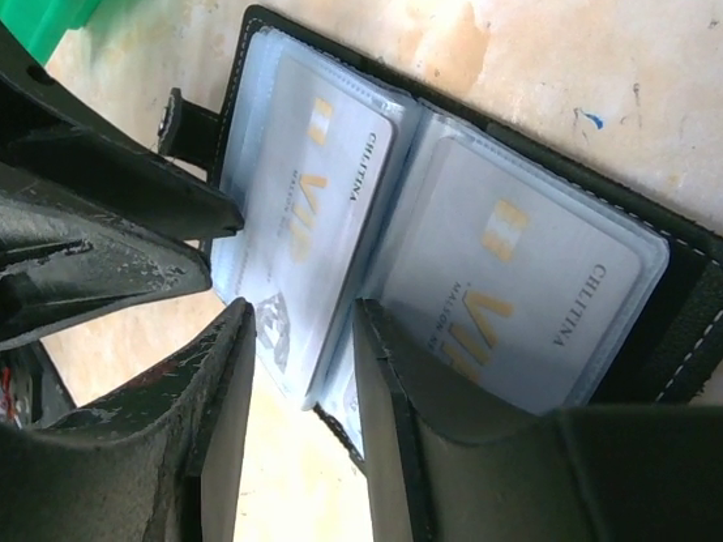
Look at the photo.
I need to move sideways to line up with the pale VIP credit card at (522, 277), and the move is 1.7 in right.
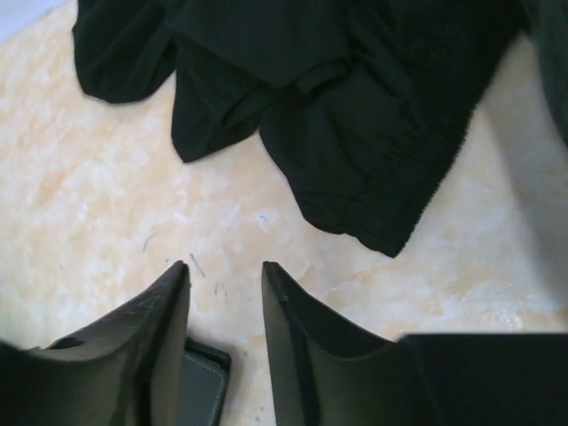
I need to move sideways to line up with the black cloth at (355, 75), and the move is 3.0 in right.
